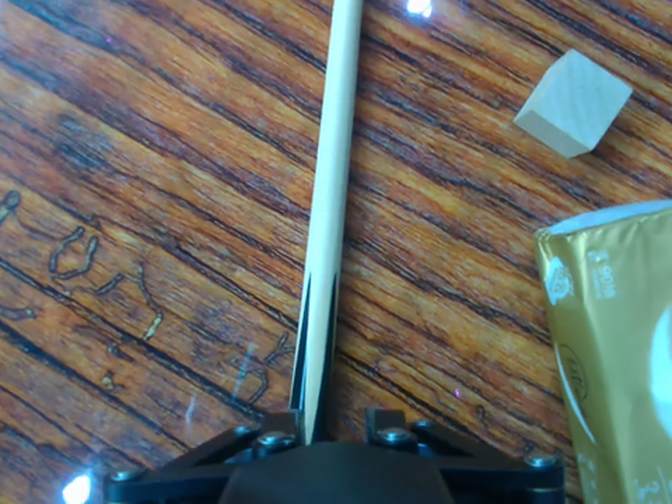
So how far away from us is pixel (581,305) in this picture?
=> 24 cm.
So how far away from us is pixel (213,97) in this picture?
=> 29 cm.
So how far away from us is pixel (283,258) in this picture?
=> 29 cm.
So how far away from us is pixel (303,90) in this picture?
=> 29 cm.
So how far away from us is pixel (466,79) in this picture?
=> 28 cm.
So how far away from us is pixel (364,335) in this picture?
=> 29 cm.
